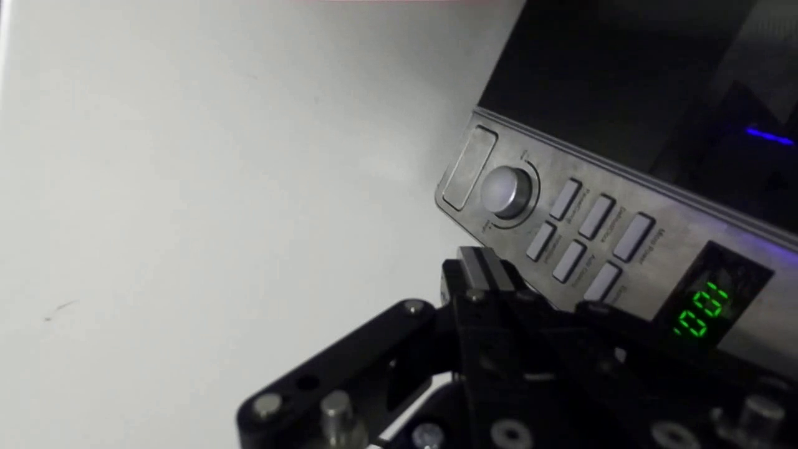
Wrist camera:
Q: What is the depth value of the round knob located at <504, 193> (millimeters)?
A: 259 millimeters
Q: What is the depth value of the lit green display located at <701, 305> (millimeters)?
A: 174 millimeters
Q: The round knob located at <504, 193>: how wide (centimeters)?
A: 3.2 centimeters
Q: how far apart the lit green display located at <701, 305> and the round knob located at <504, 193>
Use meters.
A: 0.115 meters
